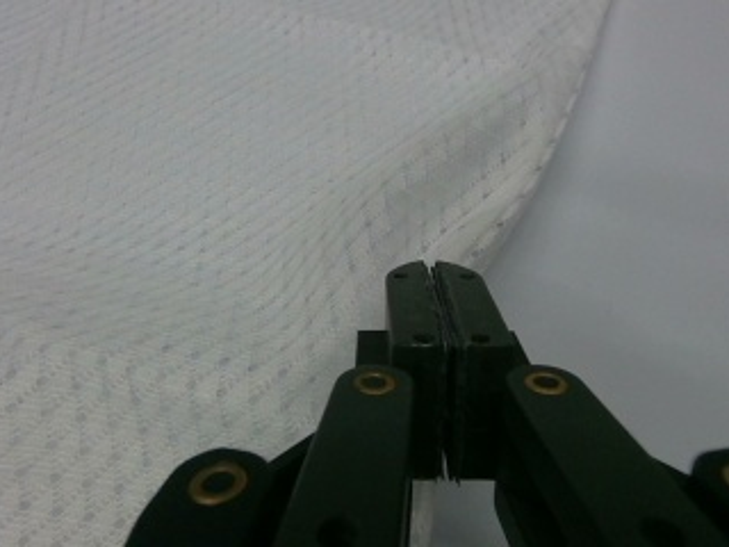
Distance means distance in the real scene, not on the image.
straight-line distance point (108,365) to point (504,197): 10.3 cm
point (504,190)/point (367,96) closer to camera: point (504,190)
more distant of point (504,197) / point (429,135): point (429,135)
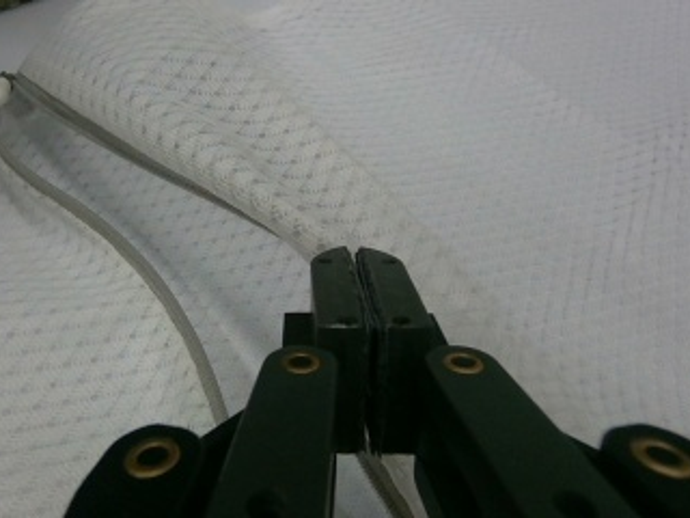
straight-line distance point (365,363) to point (669,266): 15.5 cm
point (387,314)/point (177,63) closer to camera: point (387,314)
more distant of point (641,303) / point (365,363): point (641,303)
